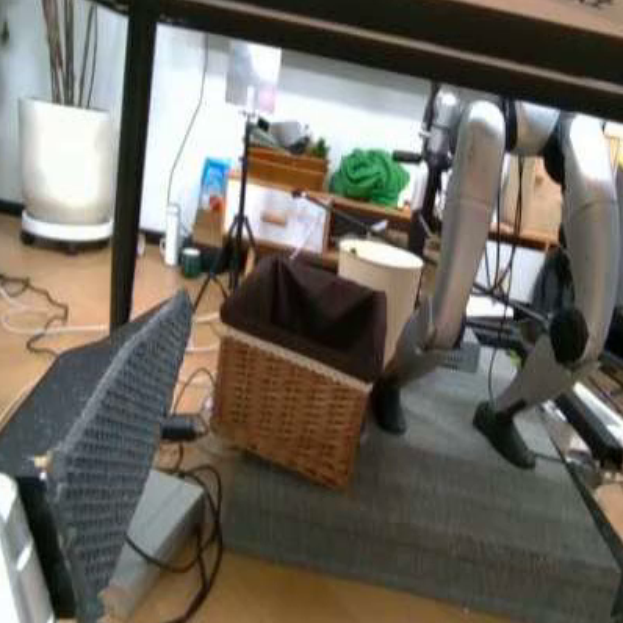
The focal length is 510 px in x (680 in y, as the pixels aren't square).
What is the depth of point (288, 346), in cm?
96.0
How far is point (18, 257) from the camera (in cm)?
212.4
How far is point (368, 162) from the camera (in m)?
2.32
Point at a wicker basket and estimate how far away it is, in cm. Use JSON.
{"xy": [288, 407], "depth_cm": 98.8}
